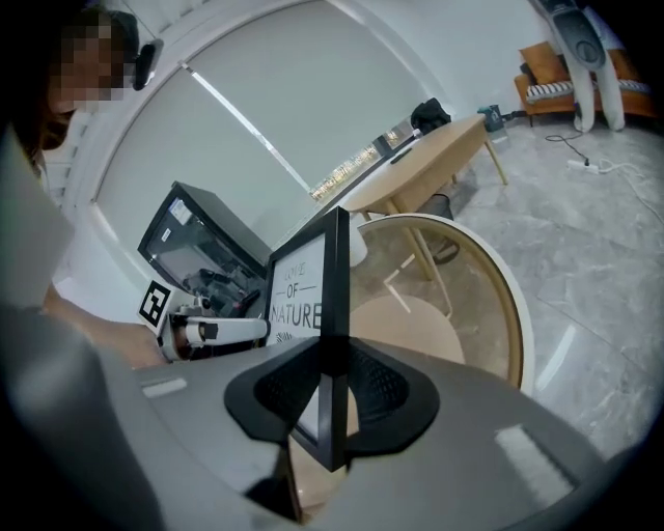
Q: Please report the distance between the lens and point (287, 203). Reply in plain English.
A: The estimated depth of point (287, 203) from the camera is 120.2 centimetres.
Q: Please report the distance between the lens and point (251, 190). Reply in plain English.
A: The estimated depth of point (251, 190) from the camera is 109.4 centimetres.
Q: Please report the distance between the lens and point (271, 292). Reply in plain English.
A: The estimated depth of point (271, 292) from the camera is 17.0 centimetres.
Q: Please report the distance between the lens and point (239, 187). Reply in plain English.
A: The estimated depth of point (239, 187) from the camera is 106.1 centimetres.
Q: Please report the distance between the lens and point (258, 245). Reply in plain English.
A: The estimated depth of point (258, 245) from the camera is 82.9 centimetres.
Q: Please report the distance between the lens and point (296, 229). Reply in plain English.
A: The estimated depth of point (296, 229) from the camera is 136.8 centimetres.
